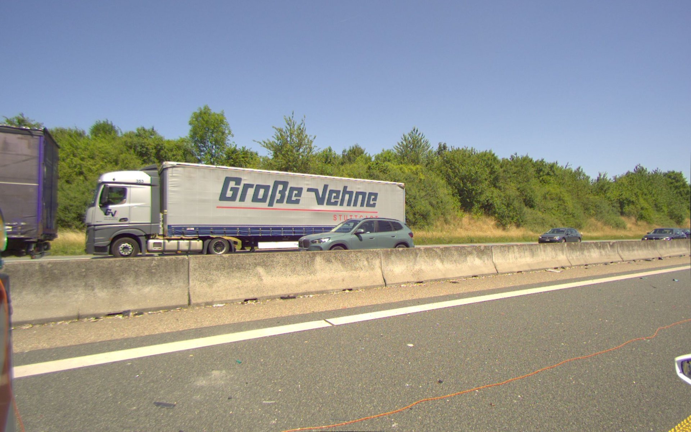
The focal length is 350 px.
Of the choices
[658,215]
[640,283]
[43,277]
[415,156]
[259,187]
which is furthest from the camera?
[658,215]

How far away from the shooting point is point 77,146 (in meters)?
10.3

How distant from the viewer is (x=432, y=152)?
1995 inches

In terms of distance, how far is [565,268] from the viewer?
1106 cm

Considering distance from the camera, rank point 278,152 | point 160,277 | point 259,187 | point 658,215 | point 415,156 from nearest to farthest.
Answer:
point 160,277 → point 259,187 → point 278,152 → point 415,156 → point 658,215

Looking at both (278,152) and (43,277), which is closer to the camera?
(43,277)

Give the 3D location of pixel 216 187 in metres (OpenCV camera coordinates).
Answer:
(-6.12, -1.40, 16.43)

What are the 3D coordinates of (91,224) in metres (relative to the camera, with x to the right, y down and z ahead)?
(-7.59, 0.15, 10.49)

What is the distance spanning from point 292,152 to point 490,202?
28.4 metres

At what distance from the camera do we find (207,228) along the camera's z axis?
16163 mm

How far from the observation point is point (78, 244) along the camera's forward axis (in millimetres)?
10767

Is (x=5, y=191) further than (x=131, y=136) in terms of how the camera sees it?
No

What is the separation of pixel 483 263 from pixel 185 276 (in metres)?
7.58

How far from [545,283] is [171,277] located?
792 cm

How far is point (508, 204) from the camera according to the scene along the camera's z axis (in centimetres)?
4774

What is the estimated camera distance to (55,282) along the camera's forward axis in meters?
4.97

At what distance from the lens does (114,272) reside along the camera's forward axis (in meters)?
5.36

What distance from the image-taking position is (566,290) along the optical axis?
755 cm

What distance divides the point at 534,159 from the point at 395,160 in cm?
3659

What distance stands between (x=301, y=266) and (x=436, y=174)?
41812mm

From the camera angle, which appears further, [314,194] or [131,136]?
[131,136]

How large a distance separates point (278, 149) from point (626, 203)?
72765 mm

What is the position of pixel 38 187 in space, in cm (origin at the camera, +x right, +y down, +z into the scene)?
(-863, -84, 987)
